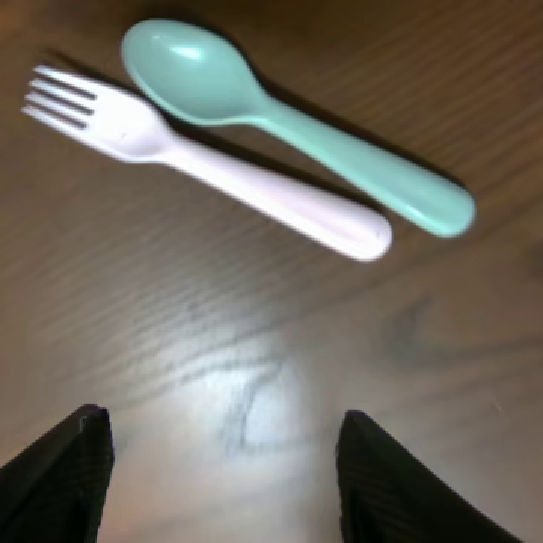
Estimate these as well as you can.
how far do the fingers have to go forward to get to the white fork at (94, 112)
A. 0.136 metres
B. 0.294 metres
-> A. 0.136 metres
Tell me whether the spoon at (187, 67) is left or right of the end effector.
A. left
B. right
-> A. left
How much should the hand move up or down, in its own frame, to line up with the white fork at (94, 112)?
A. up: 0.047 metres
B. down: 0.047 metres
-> A. up: 0.047 metres
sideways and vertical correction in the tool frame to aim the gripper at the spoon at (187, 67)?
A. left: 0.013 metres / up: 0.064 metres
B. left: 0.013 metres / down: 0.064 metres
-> A. left: 0.013 metres / up: 0.064 metres
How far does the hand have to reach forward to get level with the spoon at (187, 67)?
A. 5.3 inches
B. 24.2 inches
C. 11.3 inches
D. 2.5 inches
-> A. 5.3 inches
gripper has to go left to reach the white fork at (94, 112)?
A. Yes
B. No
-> A. Yes
